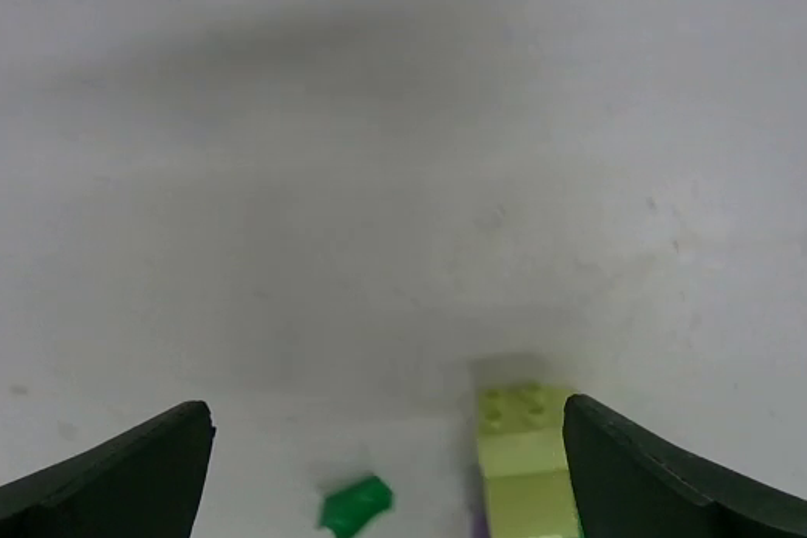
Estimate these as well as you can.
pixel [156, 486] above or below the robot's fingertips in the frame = below
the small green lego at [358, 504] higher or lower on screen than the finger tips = lower
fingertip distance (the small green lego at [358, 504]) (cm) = 14.9
